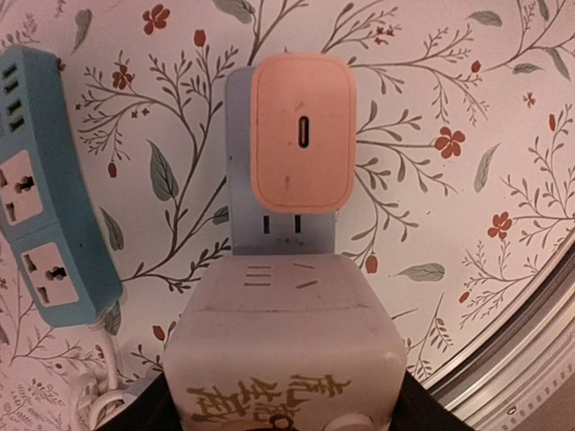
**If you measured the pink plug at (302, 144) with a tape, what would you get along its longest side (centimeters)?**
Maybe 4.2 centimeters.

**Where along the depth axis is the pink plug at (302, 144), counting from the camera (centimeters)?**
Depth: 7.7 centimeters.

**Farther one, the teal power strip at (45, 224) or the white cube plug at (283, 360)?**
The teal power strip, it's more distant.

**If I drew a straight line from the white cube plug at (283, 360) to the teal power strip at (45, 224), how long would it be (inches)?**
~5.4 inches

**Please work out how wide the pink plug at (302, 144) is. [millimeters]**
27 millimeters

